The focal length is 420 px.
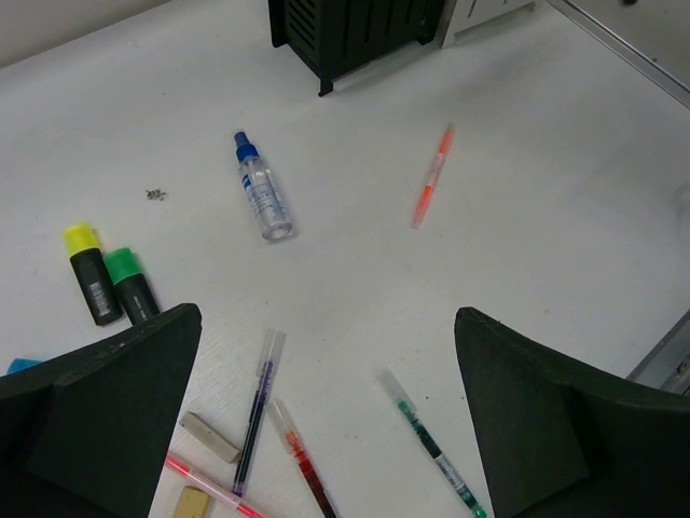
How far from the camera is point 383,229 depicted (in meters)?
0.445

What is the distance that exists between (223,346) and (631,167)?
1.664 feet

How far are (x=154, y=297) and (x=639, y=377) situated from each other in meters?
0.472

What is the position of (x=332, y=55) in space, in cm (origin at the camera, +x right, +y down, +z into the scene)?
(-0.9, -23.2, 46.5)

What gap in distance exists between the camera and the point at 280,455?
13.90 inches

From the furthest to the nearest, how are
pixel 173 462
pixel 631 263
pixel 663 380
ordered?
pixel 631 263 > pixel 663 380 > pixel 173 462

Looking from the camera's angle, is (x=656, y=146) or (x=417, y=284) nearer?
(x=417, y=284)

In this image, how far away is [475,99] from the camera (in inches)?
20.69

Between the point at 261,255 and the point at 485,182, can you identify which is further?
the point at 485,182

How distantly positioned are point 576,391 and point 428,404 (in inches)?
12.65

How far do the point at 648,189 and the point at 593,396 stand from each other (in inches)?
21.17

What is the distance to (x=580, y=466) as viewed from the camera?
0.234 ft

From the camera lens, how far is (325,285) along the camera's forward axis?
416 millimetres

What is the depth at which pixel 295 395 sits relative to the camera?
14.69 inches

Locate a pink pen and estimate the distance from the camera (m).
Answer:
(210,485), 0.330 m

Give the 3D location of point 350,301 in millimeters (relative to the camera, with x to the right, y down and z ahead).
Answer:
(10, 35, 411)

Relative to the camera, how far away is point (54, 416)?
0.075 metres

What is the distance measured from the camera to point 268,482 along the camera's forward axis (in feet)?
1.130
